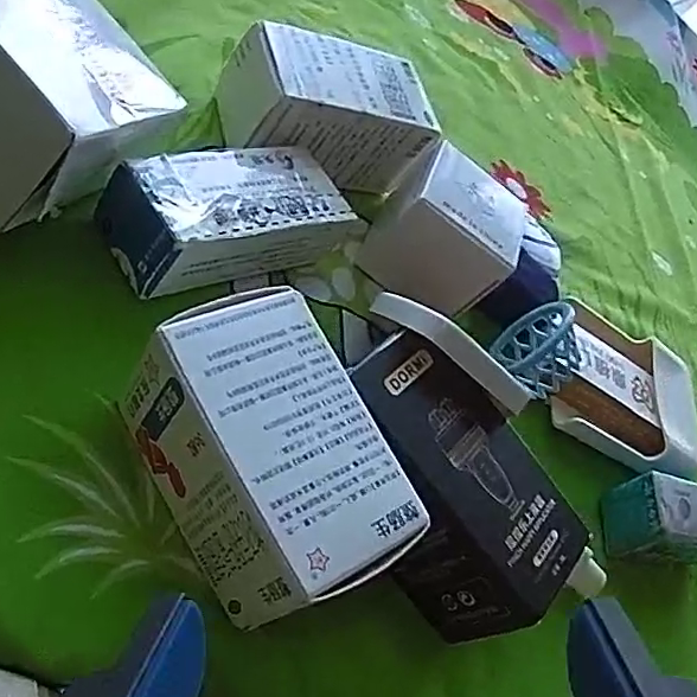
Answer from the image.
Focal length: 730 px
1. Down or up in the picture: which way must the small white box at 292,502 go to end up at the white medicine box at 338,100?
up
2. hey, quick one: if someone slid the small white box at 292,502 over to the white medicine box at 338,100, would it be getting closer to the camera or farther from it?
farther
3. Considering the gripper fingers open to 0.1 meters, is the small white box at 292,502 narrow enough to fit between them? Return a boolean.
true
